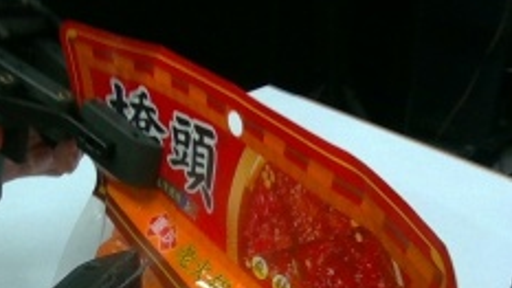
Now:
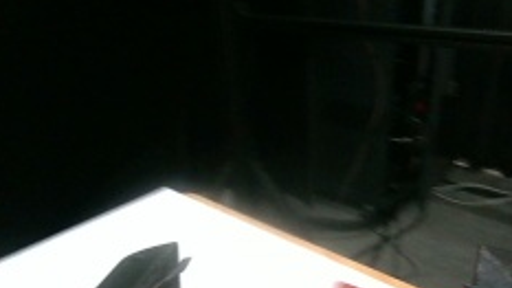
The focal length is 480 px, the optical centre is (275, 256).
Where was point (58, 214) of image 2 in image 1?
hidden
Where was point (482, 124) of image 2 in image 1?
out of view
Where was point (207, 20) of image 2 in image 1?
out of view
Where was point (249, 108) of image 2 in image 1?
[347, 26]
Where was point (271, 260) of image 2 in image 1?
[401, 167]
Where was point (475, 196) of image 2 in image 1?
out of view
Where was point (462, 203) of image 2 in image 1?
out of view
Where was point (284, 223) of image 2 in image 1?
hidden
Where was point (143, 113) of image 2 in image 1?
[233, 25]
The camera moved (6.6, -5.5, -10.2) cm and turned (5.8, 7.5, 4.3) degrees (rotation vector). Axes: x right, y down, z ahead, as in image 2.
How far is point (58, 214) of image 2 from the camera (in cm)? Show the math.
Same point in image 1: hidden, so can't triangulate
Estimated depth ≈ 130.5 cm
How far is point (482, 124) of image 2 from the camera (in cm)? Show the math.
Same point in image 1: out of view, so can't triangulate
Estimated depth ≈ 208.0 cm
